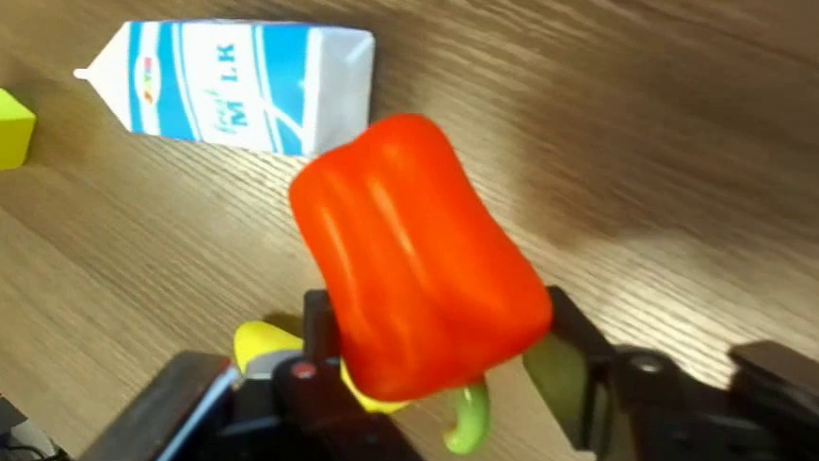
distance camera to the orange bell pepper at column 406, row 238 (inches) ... 5.7
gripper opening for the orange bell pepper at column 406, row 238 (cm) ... 3.9
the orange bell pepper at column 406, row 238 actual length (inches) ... 2.2
